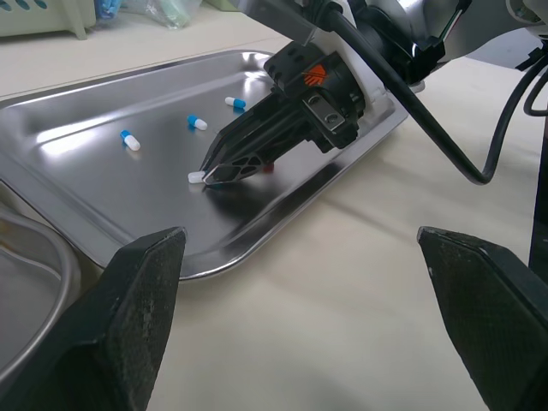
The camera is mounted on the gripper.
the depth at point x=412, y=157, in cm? 28.4
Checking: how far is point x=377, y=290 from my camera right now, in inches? 6.8
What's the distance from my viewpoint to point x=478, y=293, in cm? 7.3
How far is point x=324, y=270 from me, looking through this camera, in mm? 178
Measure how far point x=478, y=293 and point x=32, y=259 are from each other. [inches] 6.8
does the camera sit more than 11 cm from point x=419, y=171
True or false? true
